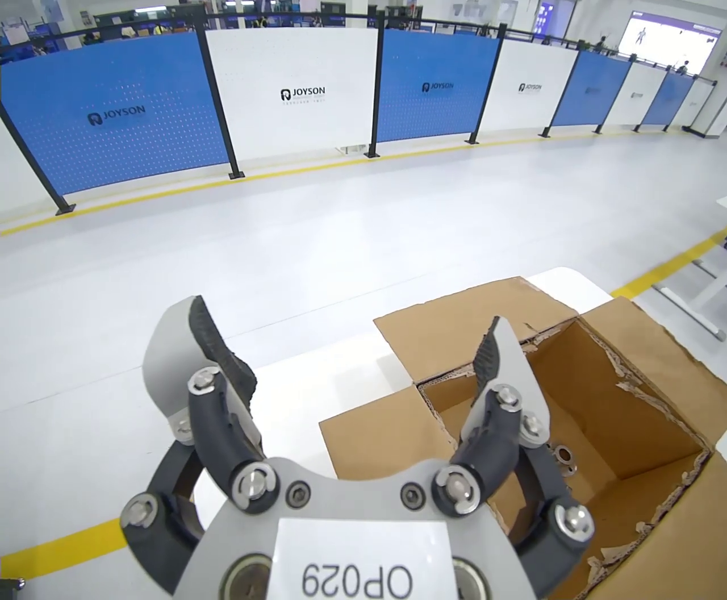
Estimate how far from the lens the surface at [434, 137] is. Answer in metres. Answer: Approximately 3.011 m.
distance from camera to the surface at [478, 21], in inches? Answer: Looks like 135.2 in.
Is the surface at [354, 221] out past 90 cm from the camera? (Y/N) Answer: Y.
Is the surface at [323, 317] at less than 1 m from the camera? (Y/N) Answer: N.
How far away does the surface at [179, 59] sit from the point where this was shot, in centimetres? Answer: The surface at [179, 59] sits about 174.5 cm away.
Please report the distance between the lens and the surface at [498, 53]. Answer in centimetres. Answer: Its depth is about 261.1 cm.
